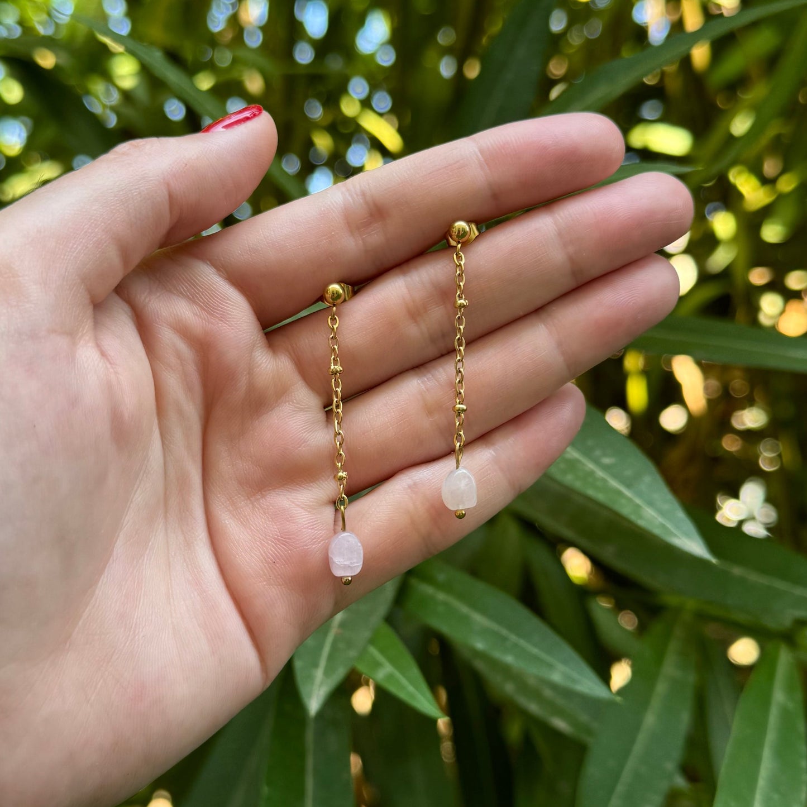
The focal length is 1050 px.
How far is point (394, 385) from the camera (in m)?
0.196
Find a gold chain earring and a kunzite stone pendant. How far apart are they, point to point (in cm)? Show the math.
Gold chain earring: pixel (341, 540), depth ≈ 18.5 cm
Kunzite stone pendant: pixel (345, 554), depth ≈ 18.5 cm
Gap in the image plane ≈ 0.3 cm
Depth gap = 18.5 − 18.5 = 0.0 cm
Straight-line distance = √(gap in the image plane² + depth gap²) = √(0.3² + 0.0²) = 0.3 cm
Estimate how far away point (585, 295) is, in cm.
18.9
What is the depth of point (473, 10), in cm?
25.4
